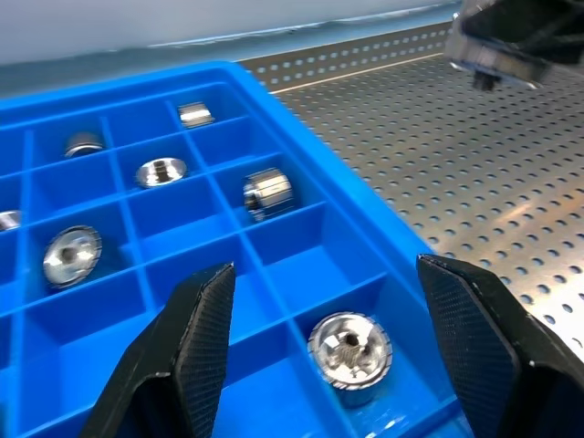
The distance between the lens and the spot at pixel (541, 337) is 64 mm.
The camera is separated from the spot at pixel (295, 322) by 152 mm.
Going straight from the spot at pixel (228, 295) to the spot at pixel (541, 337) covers 72 mm.
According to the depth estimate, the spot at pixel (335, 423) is 128 mm from the camera.
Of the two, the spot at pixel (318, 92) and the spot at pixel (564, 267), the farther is the spot at pixel (318, 92).
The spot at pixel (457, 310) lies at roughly 81 mm from the camera.
